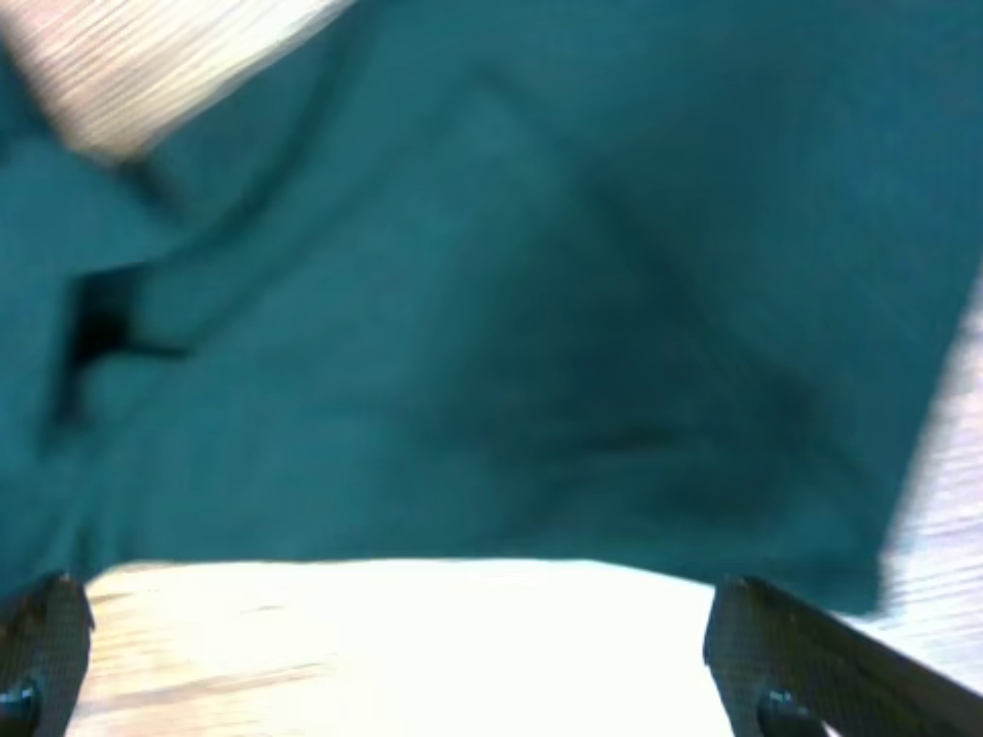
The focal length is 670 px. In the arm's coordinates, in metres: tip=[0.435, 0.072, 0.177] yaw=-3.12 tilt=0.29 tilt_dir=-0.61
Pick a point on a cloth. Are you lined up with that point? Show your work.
Cloth: at (510, 299)
Where the gripper would land: (509, 341)
Gap right in the image ≈ 0.000 m
Gap up in the image ≈ 0.016 m
Image right, in the arm's axes = (cos(yaw), sin(yaw)) = (cos(-3.12), sin(-3.12)) = (-1.000, -0.022)
Image up, in the arm's axes = (-sin(yaw), cos(yaw)) = (0.022, -1.000)
Move = gap right × image right + gap up × image up = 0.000 × (-1.000, -0.022) + 0.016 × (0.022, -1.000) = (0.000, -0.016) m
Goal = tip + move = (0.435, 0.072) + (0.000, -0.016) = (0.435, 0.056) m
Length of the move = √(0.000² + (-0.016)²) = 0.016 m
Lined up (within 0.02 m)? 0.016 < 0.02, so yes
